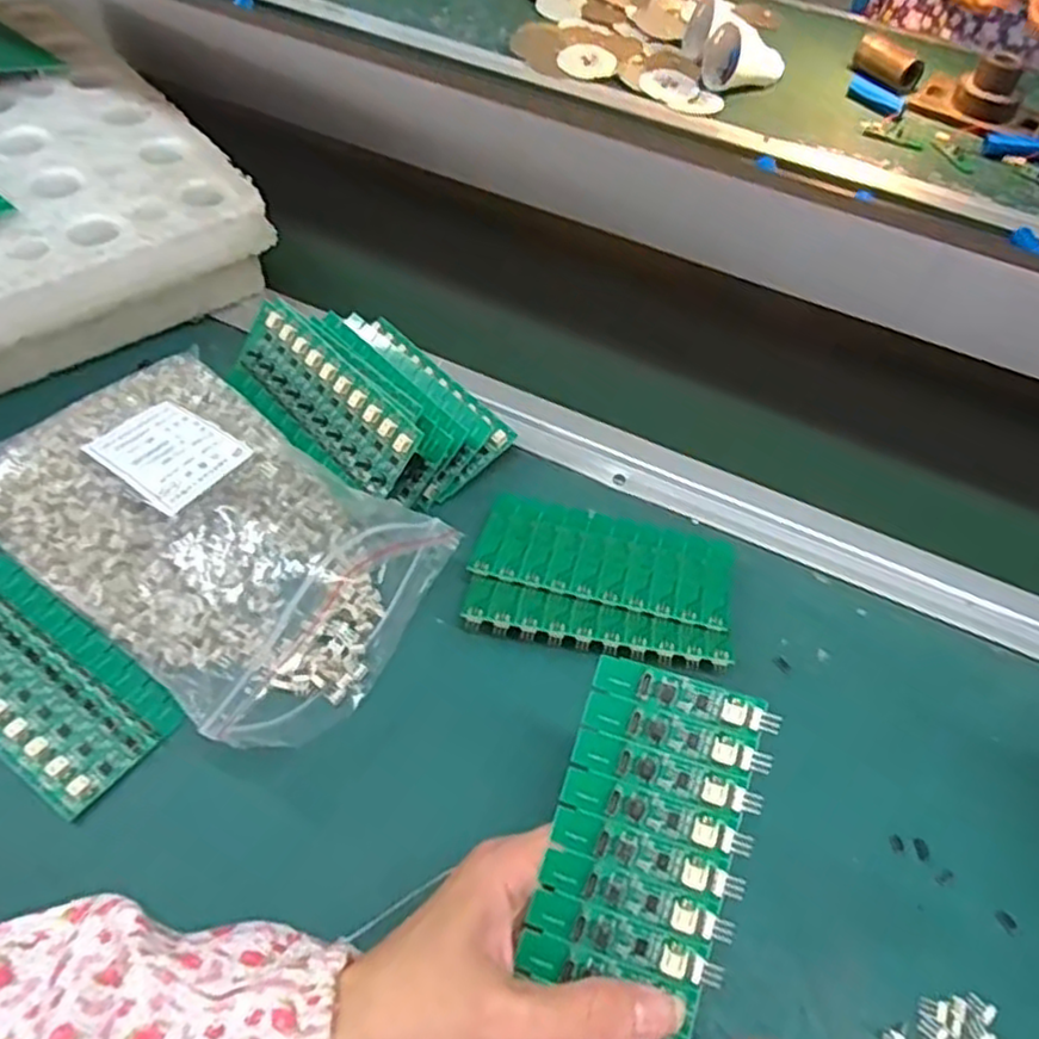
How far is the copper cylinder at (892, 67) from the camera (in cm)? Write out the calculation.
Edges: (856, 47), (919, 81)
Physical size ≈ 8.0 cm
Apparent size = √((919 - 856)² + (81 - 47)²) = 72 px
Focal length ≈ 790 px
Depth = focal length · physical size / apparent size = 790 · 8.0 / 72 = 87.8 cm
